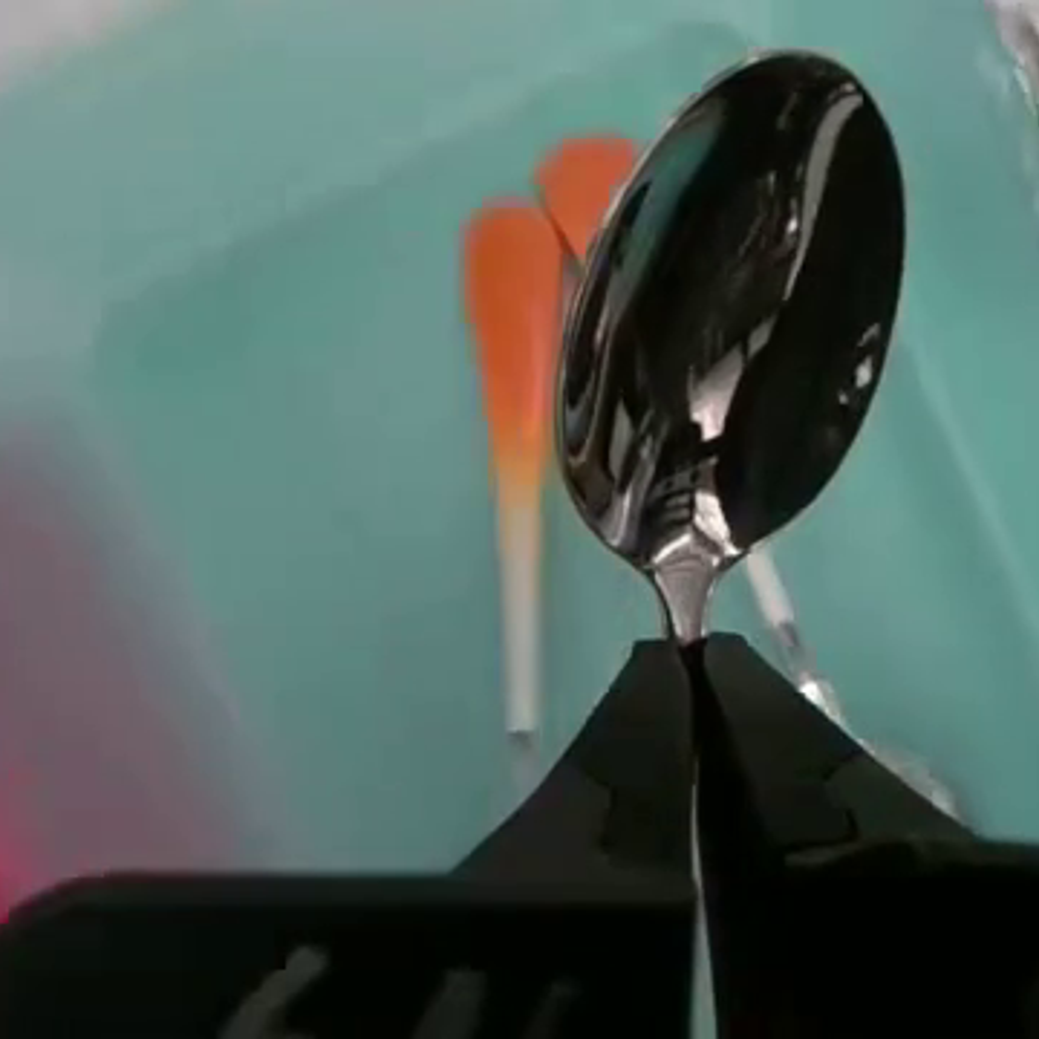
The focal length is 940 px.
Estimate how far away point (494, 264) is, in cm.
20.2
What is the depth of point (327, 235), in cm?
20.7
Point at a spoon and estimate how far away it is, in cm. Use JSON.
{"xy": [725, 342], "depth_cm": 10.4}
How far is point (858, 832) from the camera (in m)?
0.063
